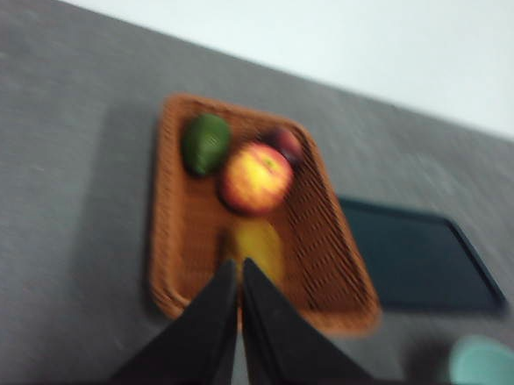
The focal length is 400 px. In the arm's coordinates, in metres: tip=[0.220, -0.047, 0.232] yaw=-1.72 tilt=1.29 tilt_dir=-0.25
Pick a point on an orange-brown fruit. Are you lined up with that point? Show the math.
Orange-brown fruit: at (257, 243)
Going straight down, the gripper lands: below the image
Gap right in the image: about 0.066 m
Gap up in the image: about 0.159 m
Image right, in the arm's axes = (cos(yaw), sin(yaw)) = (cos(-1.72), sin(-1.72)) = (-0.149, -0.989)
Image up, in the arm's axes = (-sin(yaw), cos(yaw)) = (0.989, -0.149)
Move = gap right * image right + gap up * image up = 0.066 * (-0.149, -0.989) + 0.159 * (0.989, -0.149) = (0.147, -0.089) m
Target = tip + move = (0.220, -0.047) + (0.147, -0.089) = (0.367, -0.136) m
Length of the move = sqrt(0.147^2 + (-0.089)^2) = 0.172 m
Lined up (within 0.02 m)? 0.172 >= 0.02, so no
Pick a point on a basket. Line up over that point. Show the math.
Basket: at (182, 254)
Going straight down, the gripper lands: below the image
Gap right in the image: about 0.008 m
Gap up in the image: about 0.167 m
Image right, in the arm's axes = (cos(yaw), sin(yaw)) = (cos(-1.72), sin(-1.72)) = (-0.149, -0.989)
Image up, in the arm's axes = (-sin(yaw), cos(yaw)) = (0.989, -0.149)
Move = gap right * image right + gap up * image up = 0.008 * (-0.149, -0.989) + 0.167 * (0.989, -0.149) = (0.164, -0.033) m
Target = tip + move = (0.220, -0.047) + (0.164, -0.033) = (0.384, -0.080) m
Length of the move = sqrt(0.164^2 + (-0.033)^2) = 0.167 m
Already lined up (within 0.02 m)? 0.167 >= 0.02, so no
